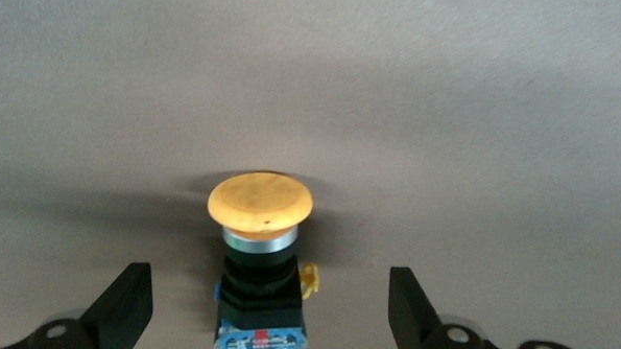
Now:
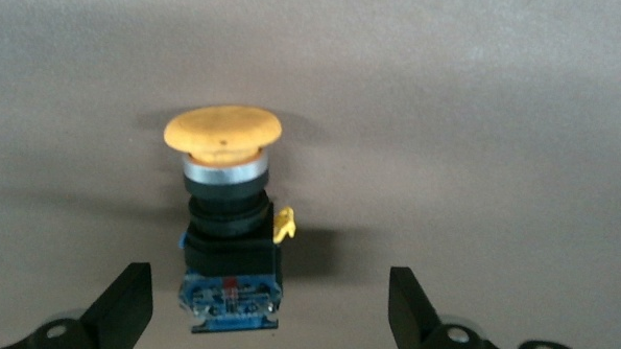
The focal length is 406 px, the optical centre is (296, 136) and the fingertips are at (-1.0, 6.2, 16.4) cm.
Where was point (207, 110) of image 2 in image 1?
[242, 178]
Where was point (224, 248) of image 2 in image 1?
[258, 306]
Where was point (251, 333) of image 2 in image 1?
out of view
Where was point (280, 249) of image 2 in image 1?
[305, 301]
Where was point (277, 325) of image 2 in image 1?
out of view
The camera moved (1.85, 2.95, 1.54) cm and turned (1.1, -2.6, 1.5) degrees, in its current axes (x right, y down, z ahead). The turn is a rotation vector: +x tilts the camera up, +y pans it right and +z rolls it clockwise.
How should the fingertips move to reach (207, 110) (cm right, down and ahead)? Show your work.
Same point in image 1: (242, 178)
Lens distortion: small
Without the rotation = (242, 178) rotated by (-1.1, 2.6, -1.5) degrees = (262, 187)
Disparity in y = 187 - 110 = 77 px
Pixels from centre = 187 - 136 = 51 px
Depth = (focal length * move down - pixels from centre * move ahead) / disparity = (406 * 2.95 - 51 * 1.54) / 77 = (1197.7 - 78.54) / 77 = 1119.16 / 77 = 14.5 cm
Right of the camera = (x - centre x) * depth / focal length = (207 - 296) * 14.5 / 406 = -3.2 cm
Down from the camera = (y - centre y) * depth / focal length = (110 - 136) * 14.5 / 406 = -0.9 cm
Offset = (right, down, depth) - fingertips = (-3.2, -0.9, 14.5) - (-1.0, 6.2, 16.4) = (-2.2, -7.1, -1.9) cm
Would closing now pinch that exact spot? no
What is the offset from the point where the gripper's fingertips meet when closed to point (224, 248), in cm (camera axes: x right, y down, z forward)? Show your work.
Same point in image 1: (258, 306)
Lens distortion: small
Without the rotation = (258, 306) rotated by (-1.1, 2.6, -1.5) degrees = (281, 315)
Disparity in y = 315 - 248 = 67 px
Pixels from centre = 315 - 136 = 179 px
Depth = (focal length * move down - pixels from centre * move ahead) / disparity = (406 * 2.95 - 179 * 1.54) / 67 = (1197.7 - 275.66) / 67 = 922.04 / 67 = 13.8 cm
Right of the camera = (x - centre x) * depth / focal length = (224 - 296) * 13.8 / 406 = -2.4 cm
Down from the camera = (y - centre y) * depth / focal length = (248 - 136) * 13.8 / 406 = 3.8 cm
Offset = (right, down, depth) - fingertips = (-2.4, 3.8, 13.8) - (-1.0, 6.2, 16.4) = (-1.4, -2.4, -2.6) cm
Would closing now pinch that exact spot? no
